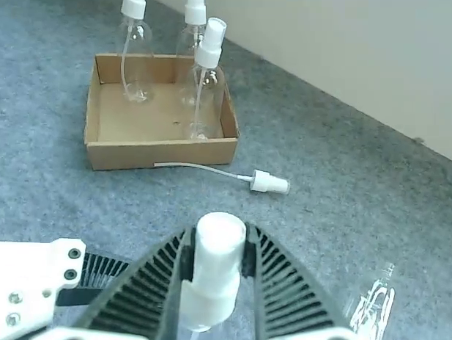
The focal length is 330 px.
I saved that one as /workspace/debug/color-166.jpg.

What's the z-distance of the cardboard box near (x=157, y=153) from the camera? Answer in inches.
13.5 in.
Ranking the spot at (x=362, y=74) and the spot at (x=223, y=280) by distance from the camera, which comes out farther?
The spot at (x=362, y=74).
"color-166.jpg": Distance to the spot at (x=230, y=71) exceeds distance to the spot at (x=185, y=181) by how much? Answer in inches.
5.2 in.
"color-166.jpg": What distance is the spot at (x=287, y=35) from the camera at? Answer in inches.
18.9 in.
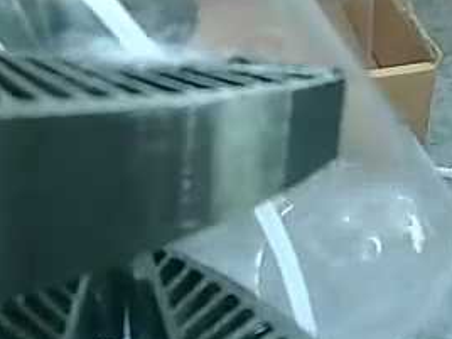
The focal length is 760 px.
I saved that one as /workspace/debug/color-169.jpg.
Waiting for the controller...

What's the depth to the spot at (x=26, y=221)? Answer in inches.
2.4 in.
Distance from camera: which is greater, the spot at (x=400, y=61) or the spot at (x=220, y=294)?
The spot at (x=400, y=61).
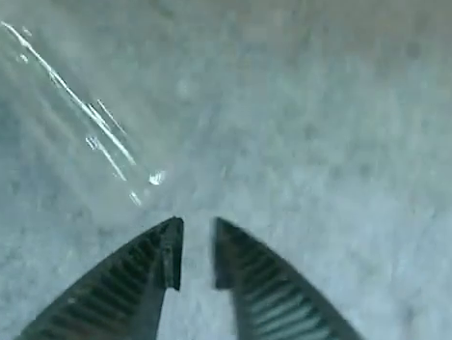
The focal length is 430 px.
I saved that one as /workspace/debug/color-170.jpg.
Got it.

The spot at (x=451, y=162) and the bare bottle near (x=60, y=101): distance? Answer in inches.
7.3 in.
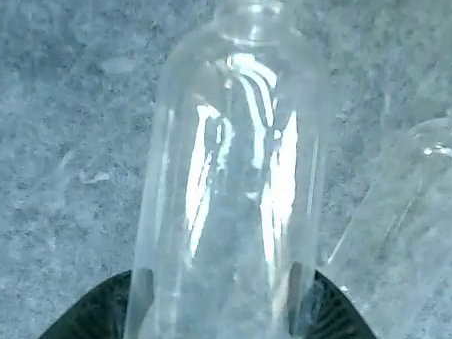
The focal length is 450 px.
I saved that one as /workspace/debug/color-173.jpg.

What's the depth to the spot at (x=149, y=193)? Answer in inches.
8.0 in.
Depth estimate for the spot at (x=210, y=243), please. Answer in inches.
6.9 in.
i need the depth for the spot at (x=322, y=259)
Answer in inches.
8.3 in.
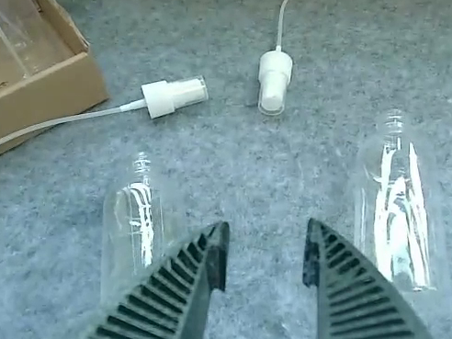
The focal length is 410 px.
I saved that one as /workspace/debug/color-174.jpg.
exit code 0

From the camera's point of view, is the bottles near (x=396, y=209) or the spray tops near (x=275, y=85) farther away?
The spray tops.
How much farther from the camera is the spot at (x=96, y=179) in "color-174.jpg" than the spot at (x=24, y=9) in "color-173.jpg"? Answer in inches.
2.8 in.
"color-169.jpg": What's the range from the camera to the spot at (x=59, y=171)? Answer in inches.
2.5 in.
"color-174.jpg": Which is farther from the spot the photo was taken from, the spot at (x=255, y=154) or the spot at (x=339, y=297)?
The spot at (x=255, y=154).
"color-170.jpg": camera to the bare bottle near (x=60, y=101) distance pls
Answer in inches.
7.4 in.
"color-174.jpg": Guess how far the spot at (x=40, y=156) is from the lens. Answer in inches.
11.0 in.
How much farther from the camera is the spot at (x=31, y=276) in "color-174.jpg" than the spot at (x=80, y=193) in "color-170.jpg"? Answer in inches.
1.8 in.
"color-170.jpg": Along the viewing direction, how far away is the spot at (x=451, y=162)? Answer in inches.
8.4 in.
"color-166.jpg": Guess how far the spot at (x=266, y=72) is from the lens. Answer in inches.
19.7 in.
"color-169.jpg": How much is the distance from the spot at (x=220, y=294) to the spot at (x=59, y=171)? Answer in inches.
2.1 in.
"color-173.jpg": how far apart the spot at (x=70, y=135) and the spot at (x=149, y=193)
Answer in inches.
1.7 in.
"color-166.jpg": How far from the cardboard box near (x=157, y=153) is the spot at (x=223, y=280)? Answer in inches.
9.1 in.
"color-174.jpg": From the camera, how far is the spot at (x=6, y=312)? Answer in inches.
8.7 in.
